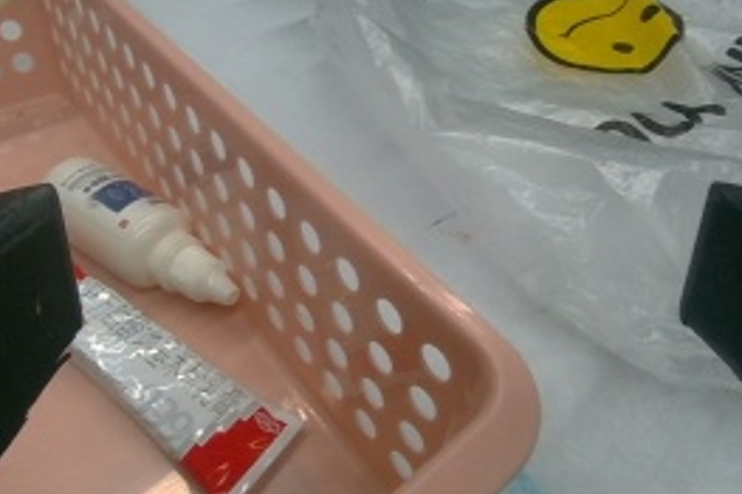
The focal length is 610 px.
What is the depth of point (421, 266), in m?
0.129
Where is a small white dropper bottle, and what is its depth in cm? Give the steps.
Pixel: (134, 227)
Opposite edges: (118, 275), (164, 200)
Apparent size = sqrt((164 - 118)**2 + (275 - 200)**2) = 88 px
Actual size ~ 3.0 cm
Distance from the camera = focal length * actual size / apparent size = 610 * 3.0 / 88 = 20.8 cm
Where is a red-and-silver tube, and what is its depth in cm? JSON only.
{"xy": [179, 393], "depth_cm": 18.3}
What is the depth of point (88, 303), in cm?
19.8
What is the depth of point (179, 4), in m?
0.378
